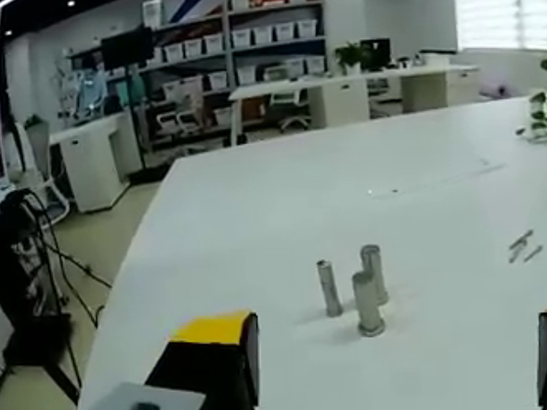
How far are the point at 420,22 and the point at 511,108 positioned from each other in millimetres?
4431

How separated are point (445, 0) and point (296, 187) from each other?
14.941 feet

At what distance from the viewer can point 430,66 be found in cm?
309.7

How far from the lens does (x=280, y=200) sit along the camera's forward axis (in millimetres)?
648

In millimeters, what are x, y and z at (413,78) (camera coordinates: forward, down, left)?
(3544, -1447, -1552)

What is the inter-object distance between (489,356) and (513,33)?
3772mm

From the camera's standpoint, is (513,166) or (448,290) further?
(513,166)

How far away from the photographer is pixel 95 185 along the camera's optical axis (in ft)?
10.24

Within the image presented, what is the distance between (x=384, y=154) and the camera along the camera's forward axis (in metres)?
0.79

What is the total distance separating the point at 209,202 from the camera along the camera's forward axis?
0.71 meters

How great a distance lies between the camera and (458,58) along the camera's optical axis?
11.899 feet

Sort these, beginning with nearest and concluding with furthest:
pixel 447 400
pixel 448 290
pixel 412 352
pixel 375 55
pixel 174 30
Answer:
pixel 447 400, pixel 412 352, pixel 448 290, pixel 375 55, pixel 174 30

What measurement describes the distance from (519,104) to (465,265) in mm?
1076

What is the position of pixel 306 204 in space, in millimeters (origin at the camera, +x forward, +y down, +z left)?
(611, -2, -58)

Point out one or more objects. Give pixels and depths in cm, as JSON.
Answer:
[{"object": "pins", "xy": [361, 288], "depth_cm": 28.9}]

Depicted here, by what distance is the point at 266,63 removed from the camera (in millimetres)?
5026

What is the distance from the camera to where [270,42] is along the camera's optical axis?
16.099 ft

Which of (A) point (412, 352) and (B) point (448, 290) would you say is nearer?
(A) point (412, 352)
